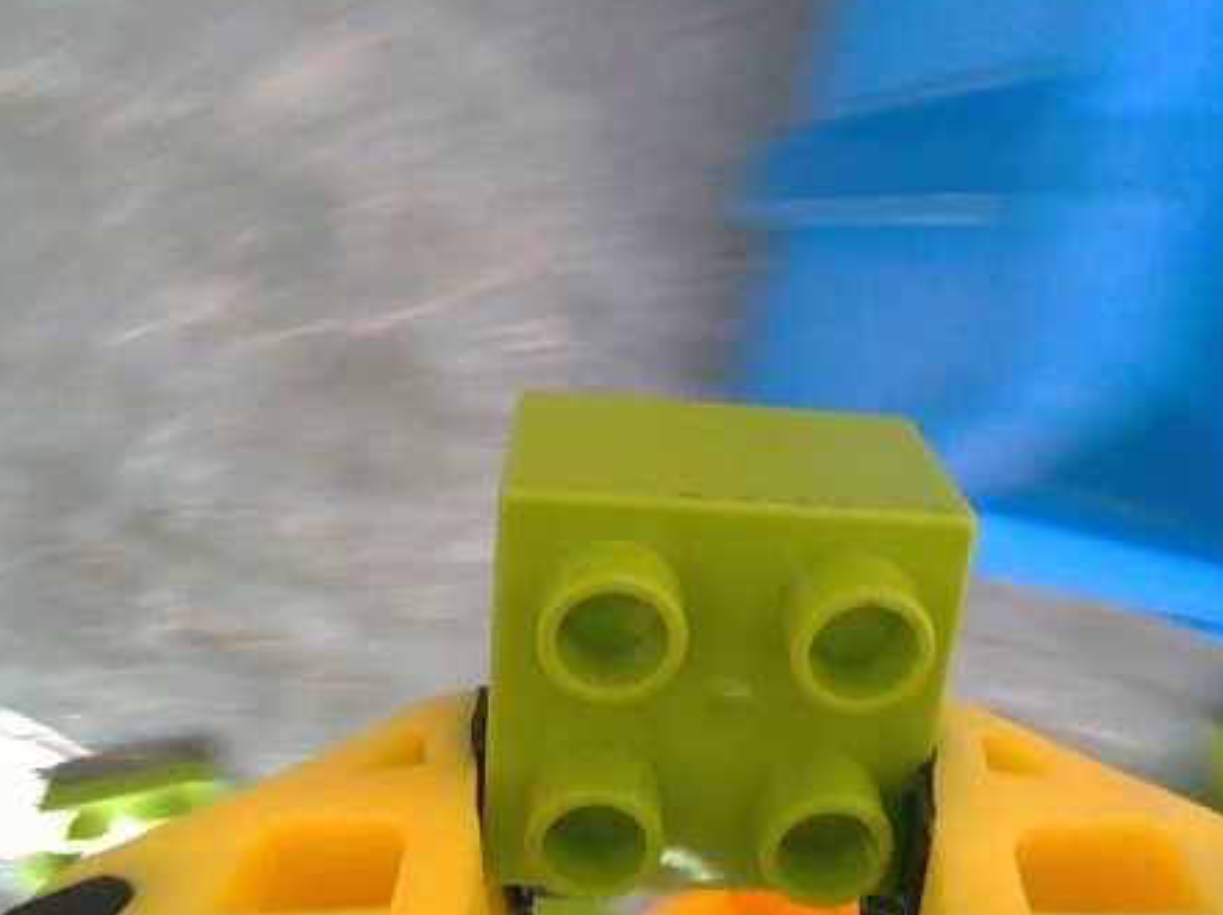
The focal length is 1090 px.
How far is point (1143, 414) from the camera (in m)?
0.278
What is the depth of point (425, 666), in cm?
22.1
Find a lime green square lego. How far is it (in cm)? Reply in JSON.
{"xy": [727, 655], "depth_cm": 7.7}
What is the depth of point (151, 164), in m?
0.193
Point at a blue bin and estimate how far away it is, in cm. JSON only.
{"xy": [1202, 253], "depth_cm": 27.9}
